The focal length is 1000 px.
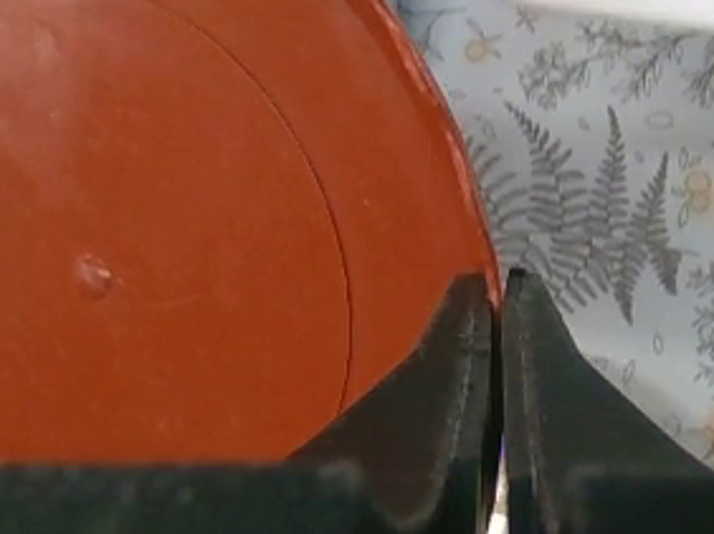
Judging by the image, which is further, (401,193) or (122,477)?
(401,193)

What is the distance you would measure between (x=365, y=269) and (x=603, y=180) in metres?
0.21

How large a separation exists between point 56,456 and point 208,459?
35 millimetres

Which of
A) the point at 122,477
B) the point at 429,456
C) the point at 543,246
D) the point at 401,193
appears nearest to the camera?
the point at 122,477

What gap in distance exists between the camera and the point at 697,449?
13.00 inches

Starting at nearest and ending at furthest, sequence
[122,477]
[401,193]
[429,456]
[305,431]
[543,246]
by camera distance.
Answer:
1. [122,477]
2. [429,456]
3. [401,193]
4. [305,431]
5. [543,246]

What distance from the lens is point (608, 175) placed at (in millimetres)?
352

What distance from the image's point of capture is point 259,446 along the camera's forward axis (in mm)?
181

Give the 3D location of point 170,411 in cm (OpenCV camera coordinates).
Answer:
(-3.2, 2.5, 18.8)

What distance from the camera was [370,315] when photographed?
0.16 meters

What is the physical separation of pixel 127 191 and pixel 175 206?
1.0 centimetres

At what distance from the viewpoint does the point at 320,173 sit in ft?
0.52

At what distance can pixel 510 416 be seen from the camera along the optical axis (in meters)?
0.09

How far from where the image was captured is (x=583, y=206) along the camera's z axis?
357 millimetres

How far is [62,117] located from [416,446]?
120 mm

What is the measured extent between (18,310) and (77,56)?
51 millimetres

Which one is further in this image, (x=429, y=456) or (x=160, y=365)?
(x=160, y=365)

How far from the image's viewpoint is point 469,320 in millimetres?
121

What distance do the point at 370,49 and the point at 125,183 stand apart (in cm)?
5.6

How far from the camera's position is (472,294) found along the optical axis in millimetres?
131

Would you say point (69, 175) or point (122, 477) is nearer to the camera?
point (122, 477)

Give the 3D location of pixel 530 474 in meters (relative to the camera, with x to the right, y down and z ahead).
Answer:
(0.013, 0.016, 0.077)

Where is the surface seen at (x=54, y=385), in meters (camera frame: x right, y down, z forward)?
(-0.056, 0.022, 0.199)
